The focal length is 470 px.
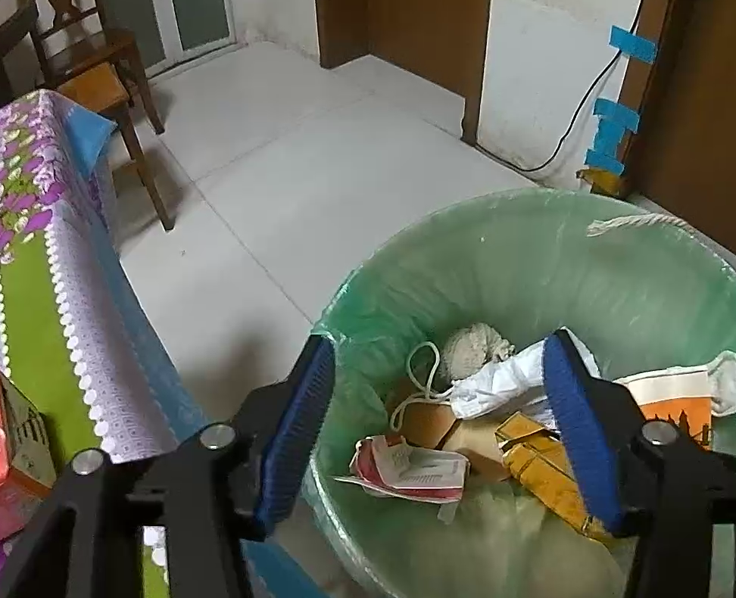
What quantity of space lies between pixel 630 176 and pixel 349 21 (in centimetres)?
135.6

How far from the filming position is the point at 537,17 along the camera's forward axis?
963mm

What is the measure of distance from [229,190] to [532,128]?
94.8cm

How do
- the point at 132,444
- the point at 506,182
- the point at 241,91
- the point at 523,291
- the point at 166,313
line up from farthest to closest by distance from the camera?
the point at 241,91
the point at 506,182
the point at 166,313
the point at 523,291
the point at 132,444

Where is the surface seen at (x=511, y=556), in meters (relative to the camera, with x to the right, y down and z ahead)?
(0.066, 0.134, 0.203)

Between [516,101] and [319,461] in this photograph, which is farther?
[516,101]

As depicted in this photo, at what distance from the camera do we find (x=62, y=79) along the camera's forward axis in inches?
49.98

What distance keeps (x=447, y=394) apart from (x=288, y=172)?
49.60 inches

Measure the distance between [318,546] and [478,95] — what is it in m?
1.273

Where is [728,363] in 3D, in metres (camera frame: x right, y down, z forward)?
(0.202, 0.045, 0.206)

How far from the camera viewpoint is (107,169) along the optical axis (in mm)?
598

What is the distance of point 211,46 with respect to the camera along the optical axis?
81.38 inches

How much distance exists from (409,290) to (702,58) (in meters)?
1.153

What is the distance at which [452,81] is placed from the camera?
64.44 inches

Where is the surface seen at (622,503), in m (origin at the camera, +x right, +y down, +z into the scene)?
(0.039, 0.035, 0.062)

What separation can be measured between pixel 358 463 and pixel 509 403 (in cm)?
14.6

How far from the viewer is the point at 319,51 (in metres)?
1.824

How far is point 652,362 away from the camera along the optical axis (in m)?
0.268

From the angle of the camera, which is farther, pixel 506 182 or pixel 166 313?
pixel 506 182

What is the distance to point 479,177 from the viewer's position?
1.350 m

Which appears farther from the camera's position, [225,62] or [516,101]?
[225,62]

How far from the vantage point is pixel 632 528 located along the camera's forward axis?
2.39 inches

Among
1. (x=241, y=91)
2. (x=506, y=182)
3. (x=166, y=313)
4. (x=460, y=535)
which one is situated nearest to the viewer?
(x=460, y=535)
